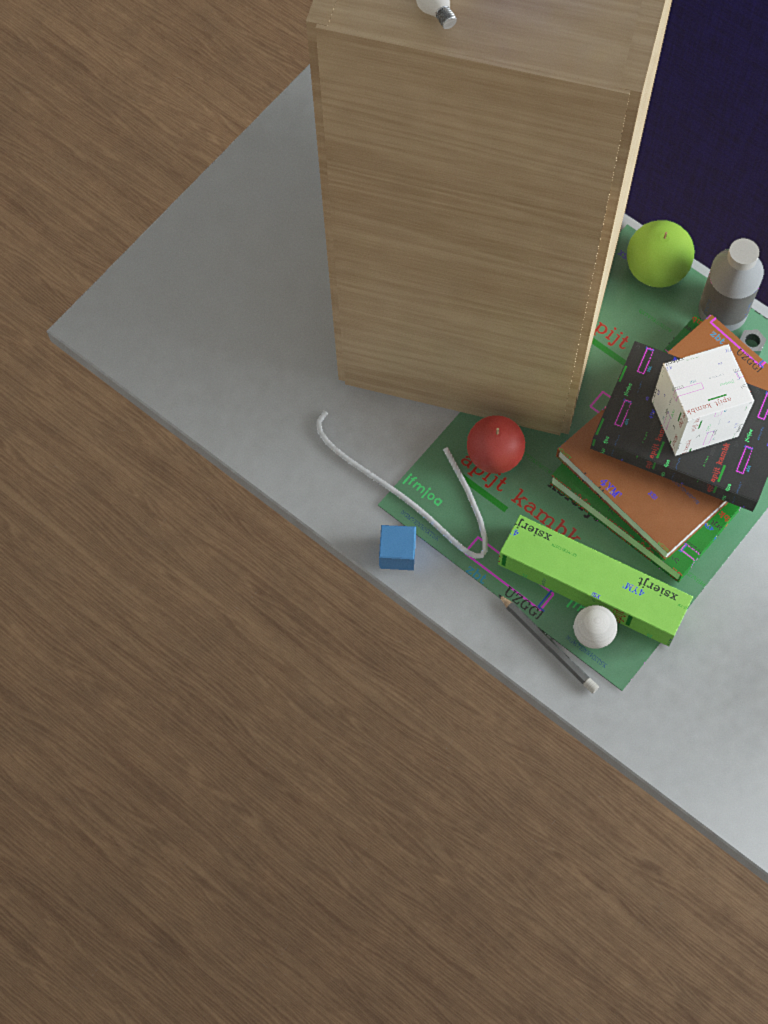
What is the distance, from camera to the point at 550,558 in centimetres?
164.1

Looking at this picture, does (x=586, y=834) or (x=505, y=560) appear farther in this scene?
(x=586, y=834)

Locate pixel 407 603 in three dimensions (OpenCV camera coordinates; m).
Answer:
(0.024, 0.093, 1.669)

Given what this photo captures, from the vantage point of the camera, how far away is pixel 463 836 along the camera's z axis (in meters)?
2.52

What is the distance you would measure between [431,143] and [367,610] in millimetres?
1431

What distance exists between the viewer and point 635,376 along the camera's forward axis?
1.68 meters

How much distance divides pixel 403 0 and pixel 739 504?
0.67 m

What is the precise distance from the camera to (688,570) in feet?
5.47

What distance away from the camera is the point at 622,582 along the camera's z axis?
1.63m

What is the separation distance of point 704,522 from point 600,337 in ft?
0.80

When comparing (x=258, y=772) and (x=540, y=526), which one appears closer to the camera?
(x=540, y=526)

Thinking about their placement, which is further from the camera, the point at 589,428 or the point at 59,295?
the point at 59,295

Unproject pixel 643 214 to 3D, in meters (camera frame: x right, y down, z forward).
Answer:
(0.361, -0.414, 2.282)

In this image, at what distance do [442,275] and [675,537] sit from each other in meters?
0.37

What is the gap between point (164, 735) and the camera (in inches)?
101.92

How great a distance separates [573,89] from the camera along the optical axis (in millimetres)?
1194

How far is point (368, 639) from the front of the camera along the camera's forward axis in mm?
2643
